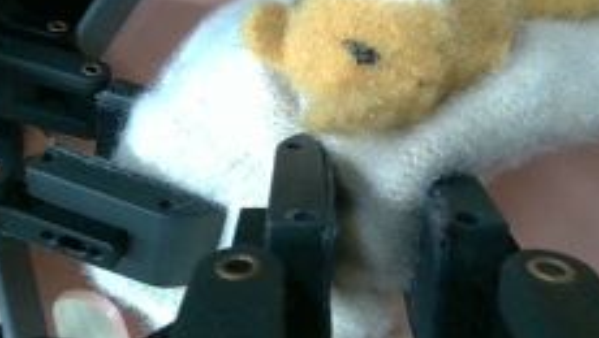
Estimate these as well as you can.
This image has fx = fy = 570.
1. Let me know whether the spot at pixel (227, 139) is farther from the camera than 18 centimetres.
No
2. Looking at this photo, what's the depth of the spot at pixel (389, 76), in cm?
Approximately 9.1 centimetres
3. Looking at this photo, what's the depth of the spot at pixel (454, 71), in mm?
Approximately 91 millimetres
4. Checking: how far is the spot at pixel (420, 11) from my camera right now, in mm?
Approximately 94 millimetres
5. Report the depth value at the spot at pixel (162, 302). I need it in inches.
Approximately 4.9 inches
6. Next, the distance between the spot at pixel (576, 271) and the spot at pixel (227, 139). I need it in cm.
Approximately 6.5 centimetres
